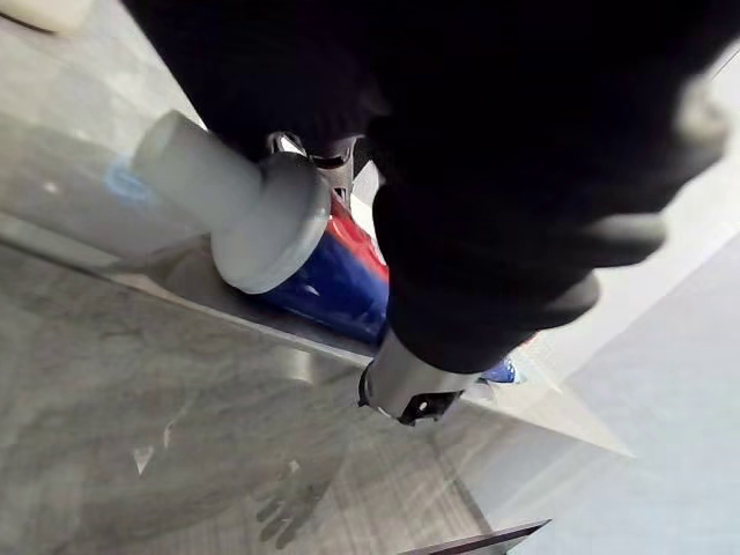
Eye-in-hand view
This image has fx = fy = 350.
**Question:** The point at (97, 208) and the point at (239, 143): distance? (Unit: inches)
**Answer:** That's roughly 1.4 in.

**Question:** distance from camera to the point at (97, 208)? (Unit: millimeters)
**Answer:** Approximately 78 mm.

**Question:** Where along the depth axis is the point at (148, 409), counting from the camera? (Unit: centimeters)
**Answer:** 6.3 cm, roughly.

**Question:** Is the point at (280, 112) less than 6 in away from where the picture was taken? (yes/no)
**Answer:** yes

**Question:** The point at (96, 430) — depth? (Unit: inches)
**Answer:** Somewhere near 3.2 in.

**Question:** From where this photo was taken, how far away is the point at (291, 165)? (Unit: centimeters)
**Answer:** It's roughly 7.2 cm from the lens.

